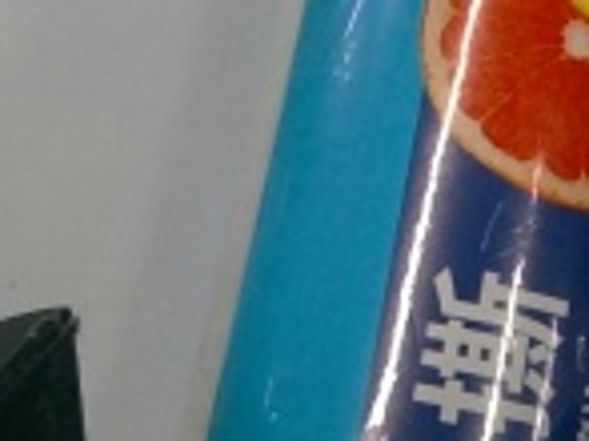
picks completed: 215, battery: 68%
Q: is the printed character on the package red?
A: No, the printed character is white.
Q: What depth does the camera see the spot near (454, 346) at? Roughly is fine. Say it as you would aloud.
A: eight centimetres
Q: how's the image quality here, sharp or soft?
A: It's soft and a bit grainy, with bright glare streaks on the shiny packaging.
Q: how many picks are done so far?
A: 215 picks
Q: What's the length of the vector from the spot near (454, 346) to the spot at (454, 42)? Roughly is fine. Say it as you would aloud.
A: three centimetres
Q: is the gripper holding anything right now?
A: No, the dark tip at the lower left isn't touching anything in view.
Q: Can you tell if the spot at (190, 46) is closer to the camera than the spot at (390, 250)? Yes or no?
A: no
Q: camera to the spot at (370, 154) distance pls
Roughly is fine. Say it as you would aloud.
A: nine centimetres
